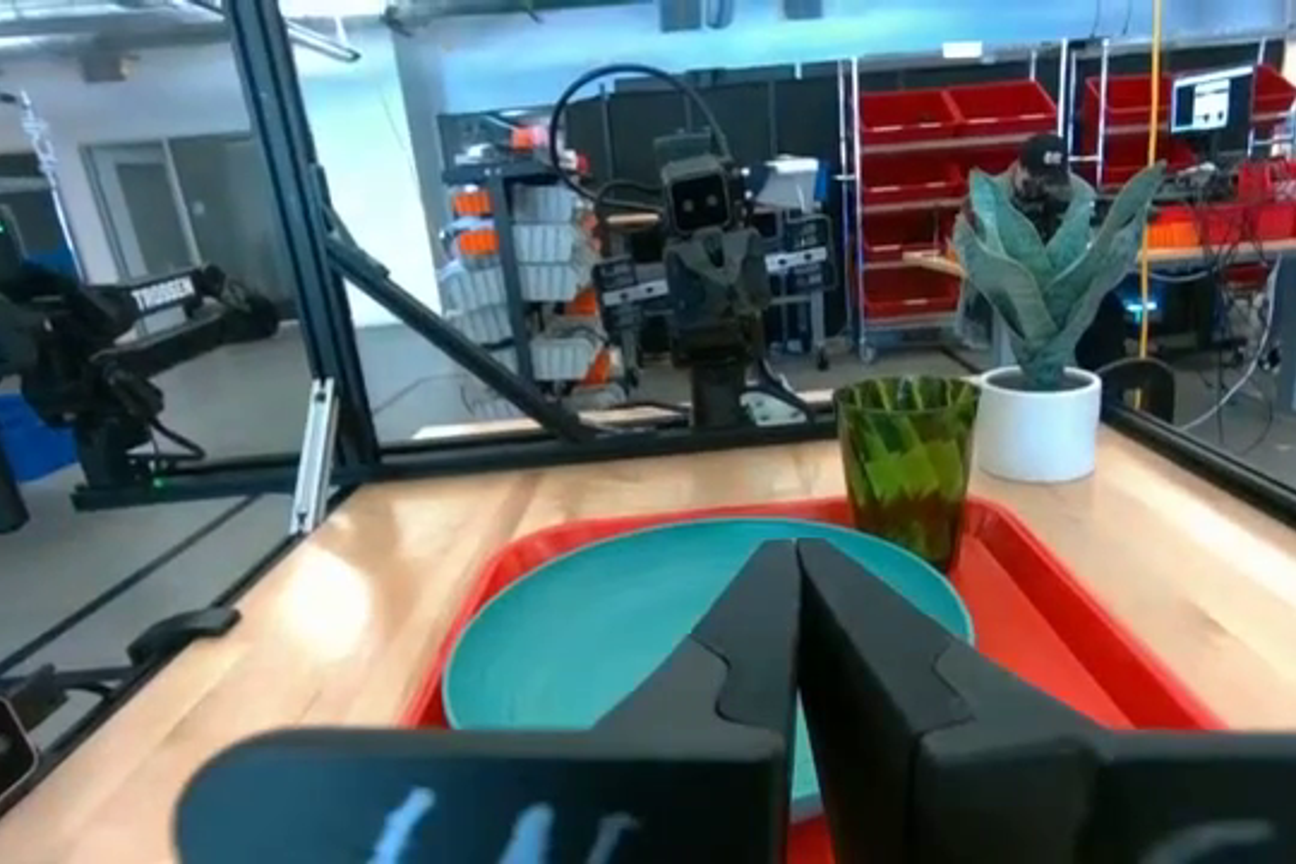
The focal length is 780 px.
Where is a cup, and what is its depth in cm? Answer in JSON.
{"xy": [906, 430], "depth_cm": 46.5}
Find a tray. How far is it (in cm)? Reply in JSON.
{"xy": [1050, 634], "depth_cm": 42.0}
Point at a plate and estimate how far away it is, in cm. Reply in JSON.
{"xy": [584, 625], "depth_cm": 42.4}
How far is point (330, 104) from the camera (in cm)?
447.2
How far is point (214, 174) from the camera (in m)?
4.233
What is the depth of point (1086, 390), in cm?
58.8
